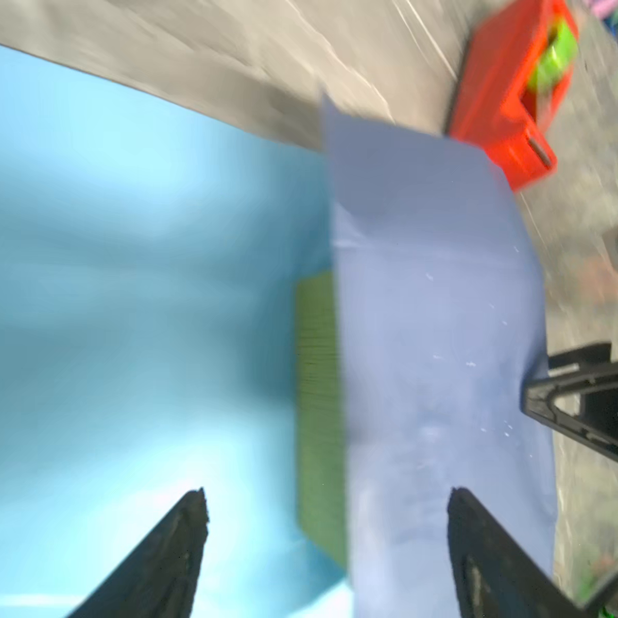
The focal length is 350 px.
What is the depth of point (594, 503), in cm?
40.0
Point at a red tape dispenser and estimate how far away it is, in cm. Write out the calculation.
Pixel: (524, 46)
Edge pixels: (461, 81), (561, 99)
Span in pixels = √((561 - 461)² + (99 - 81)²) = 102 px
Actual span ≈ 7.8 cm
Depth = focal length × actual span / span in pixels = 350 × 7.8 / 102 = 26.8 cm
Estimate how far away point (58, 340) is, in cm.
13.6
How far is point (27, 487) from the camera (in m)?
0.13
